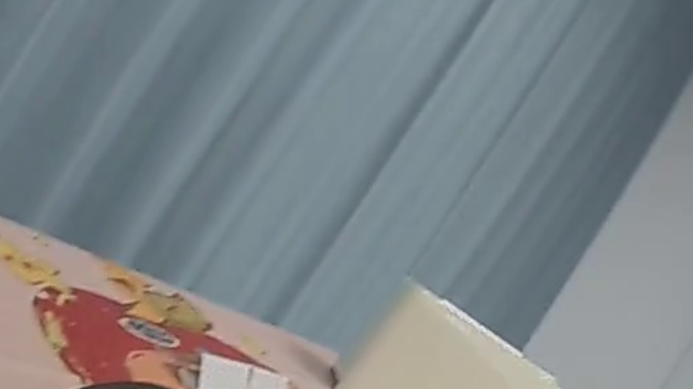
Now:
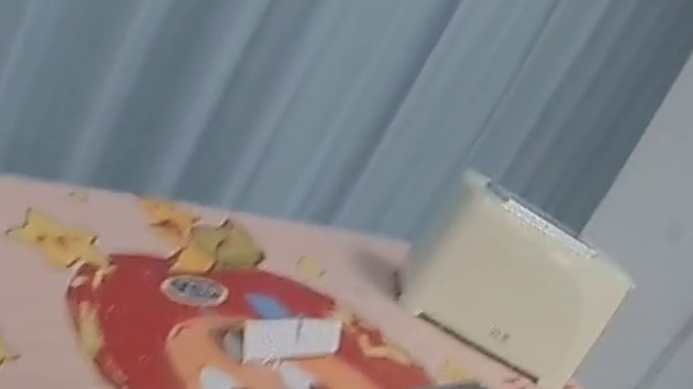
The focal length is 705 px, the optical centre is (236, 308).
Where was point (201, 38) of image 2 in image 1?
[154, 151]
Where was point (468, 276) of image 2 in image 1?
[403, 366]
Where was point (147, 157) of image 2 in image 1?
[99, 244]
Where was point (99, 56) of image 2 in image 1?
[57, 151]
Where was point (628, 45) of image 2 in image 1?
[545, 210]
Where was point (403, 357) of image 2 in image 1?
out of view
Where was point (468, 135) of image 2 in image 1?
[391, 281]
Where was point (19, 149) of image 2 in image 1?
out of view
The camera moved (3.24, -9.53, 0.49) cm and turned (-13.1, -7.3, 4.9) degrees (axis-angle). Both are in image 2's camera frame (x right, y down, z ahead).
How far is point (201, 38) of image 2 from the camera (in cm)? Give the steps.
In image 1: (154, 151)
Lens distortion: too large to triangulate
Depth by eye: about 123.0 cm
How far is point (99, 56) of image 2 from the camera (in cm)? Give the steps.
In image 1: (57, 151)
Lens distortion: too large to triangulate
Depth by eye: about 111.5 cm
